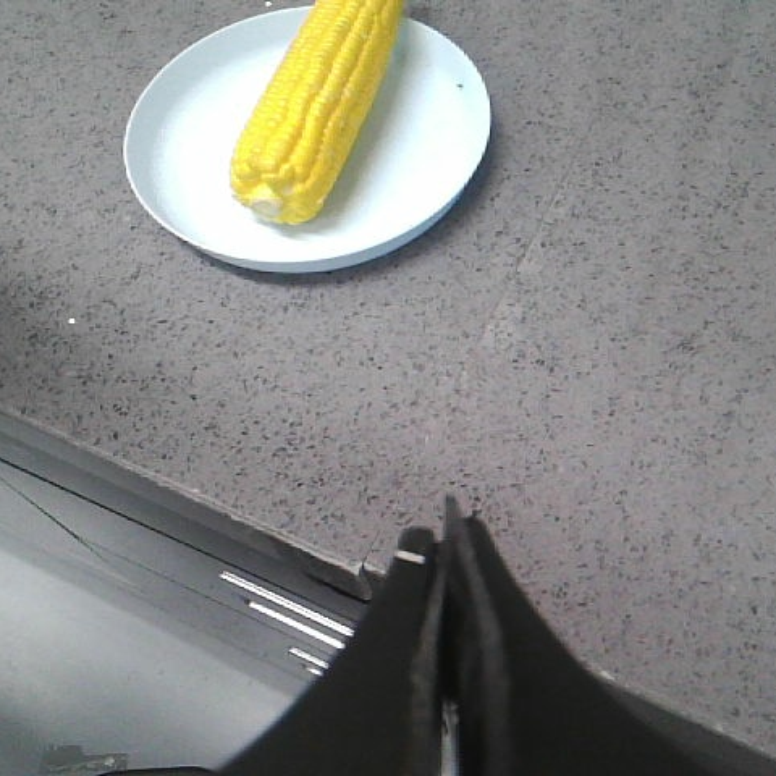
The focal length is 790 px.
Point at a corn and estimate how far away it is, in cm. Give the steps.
Location: (299, 136)
Edge pixels: (273, 78), (361, 124)
Size in pixels = √((361 - 273)² + (124 - 78)²) = 99 px
Actual size ≈ 4.5 cm
Depth = focal length · actual size / size in pixels = 790 · 4.5 / 99 = 35.9 cm
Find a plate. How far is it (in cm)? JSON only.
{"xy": [422, 141], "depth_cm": 41.6}
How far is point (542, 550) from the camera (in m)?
0.301
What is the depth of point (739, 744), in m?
0.266
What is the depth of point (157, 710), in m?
1.070
